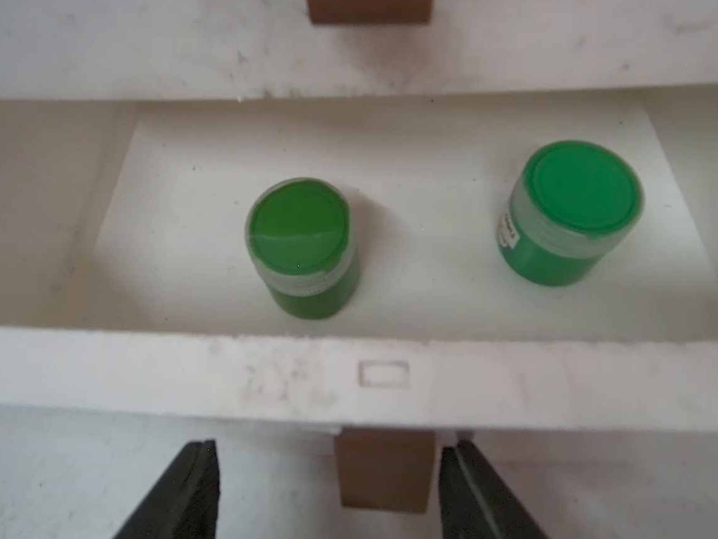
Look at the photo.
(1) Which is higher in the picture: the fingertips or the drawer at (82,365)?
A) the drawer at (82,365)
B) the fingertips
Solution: A) the drawer at (82,365)
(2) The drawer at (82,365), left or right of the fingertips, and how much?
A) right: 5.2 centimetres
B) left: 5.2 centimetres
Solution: B) left: 5.2 centimetres
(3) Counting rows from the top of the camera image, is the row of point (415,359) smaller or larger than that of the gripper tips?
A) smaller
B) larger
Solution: A) smaller
